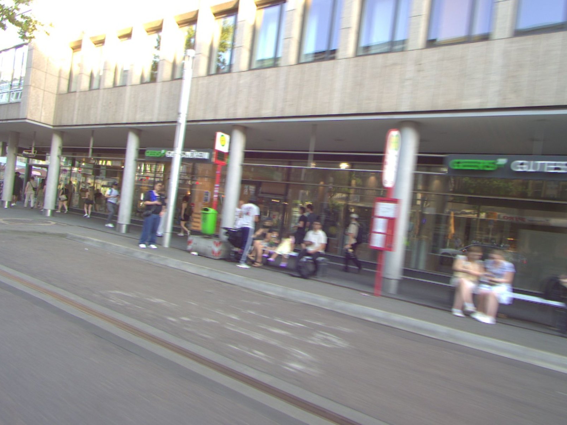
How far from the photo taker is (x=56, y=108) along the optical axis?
15958mm

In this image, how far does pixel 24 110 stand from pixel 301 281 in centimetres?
1446

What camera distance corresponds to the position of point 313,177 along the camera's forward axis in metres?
14.8

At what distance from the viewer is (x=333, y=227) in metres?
12.8

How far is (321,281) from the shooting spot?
8370 millimetres

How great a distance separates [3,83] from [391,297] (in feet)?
69.0

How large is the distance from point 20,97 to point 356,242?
19.1m

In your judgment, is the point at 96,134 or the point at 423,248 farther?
the point at 96,134

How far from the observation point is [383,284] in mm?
7869

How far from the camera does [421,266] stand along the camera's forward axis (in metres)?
10.6

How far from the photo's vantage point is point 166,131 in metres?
12.8

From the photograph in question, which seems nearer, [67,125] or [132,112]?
[132,112]

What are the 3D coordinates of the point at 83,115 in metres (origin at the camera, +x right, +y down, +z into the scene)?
(-8.05, -3.77, 14.70)

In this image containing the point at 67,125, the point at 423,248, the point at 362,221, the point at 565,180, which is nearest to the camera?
the point at 565,180

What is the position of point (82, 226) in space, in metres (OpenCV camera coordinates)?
(-7.99, 0.55, 14.37)

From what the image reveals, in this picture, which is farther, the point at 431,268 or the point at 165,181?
the point at 165,181

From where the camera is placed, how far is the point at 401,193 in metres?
7.84

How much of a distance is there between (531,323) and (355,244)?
4682 millimetres

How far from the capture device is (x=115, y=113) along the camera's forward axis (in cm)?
1356

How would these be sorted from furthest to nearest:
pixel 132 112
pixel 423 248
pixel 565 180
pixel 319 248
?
pixel 132 112
pixel 423 248
pixel 319 248
pixel 565 180

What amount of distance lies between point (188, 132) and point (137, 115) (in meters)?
1.96

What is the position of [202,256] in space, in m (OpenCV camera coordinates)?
(-2.28, 1.20, 10.01)

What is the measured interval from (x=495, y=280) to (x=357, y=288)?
286cm
